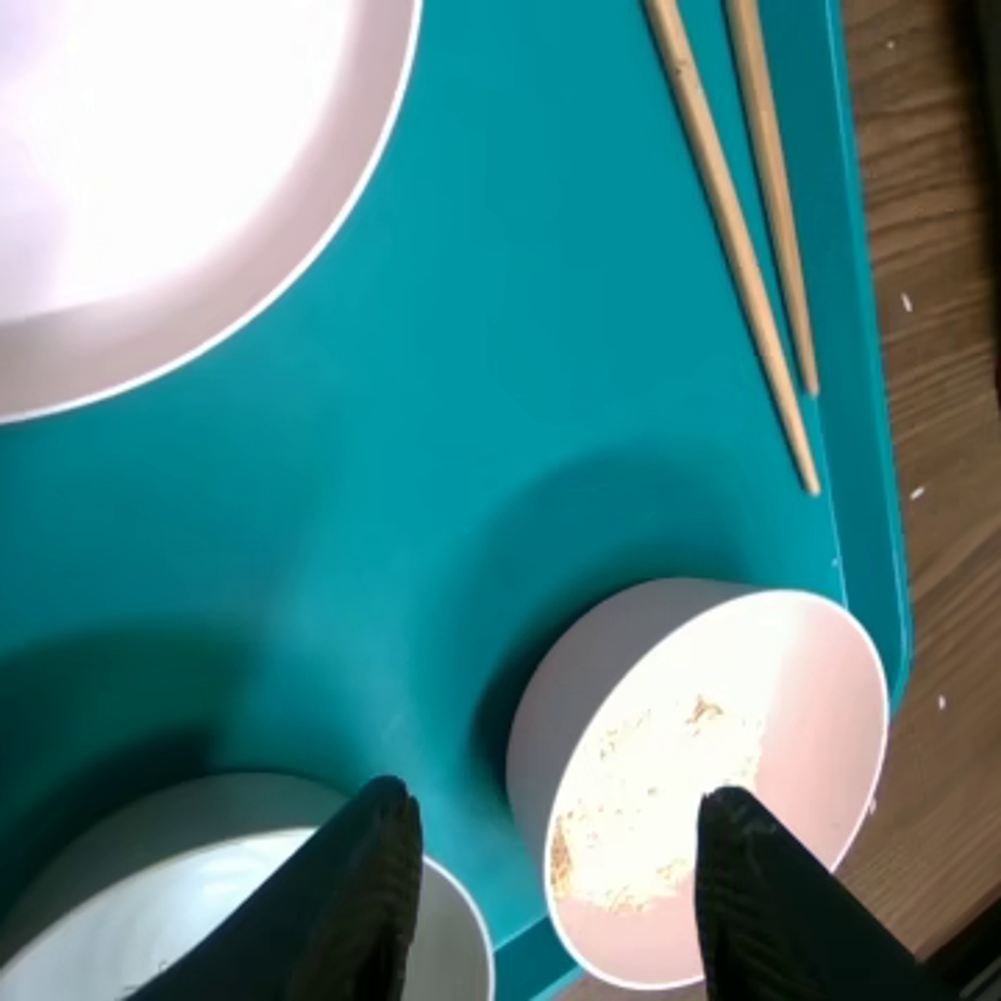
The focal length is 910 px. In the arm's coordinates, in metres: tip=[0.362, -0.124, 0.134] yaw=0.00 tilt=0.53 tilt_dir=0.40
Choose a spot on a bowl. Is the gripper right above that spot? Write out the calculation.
Bowl: at (741, 652)
Going straight down, the gripper lands at: (275, 509)
Error right in the picture ≈ 0.133 m
Error up in the picture ≈ -0.058 m
Picture right, in the arm's axes = (cos(yaw), sin(yaw)) = (cos(0.00), sin(0.00)) = (1.000, 0.000)
Picture up, in the arm's axes = (-sin(yaw), cos(yaw)) = (0.000, 1.000)
Move = error right × picture right + error up × picture up = 0.133 × (1.000, 0.000) + (-0.058) × (0.000, 1.000) = (0.133, -0.058) m
Goal = tip + move = (0.362, -0.124) + (0.133, -0.058) = (0.495, -0.182) m
Length of the move = √(0.133² + (-0.058)²) = 0.145 m
Lined up (within 0.02 m)? 0.145 ≥ 0.02, so no
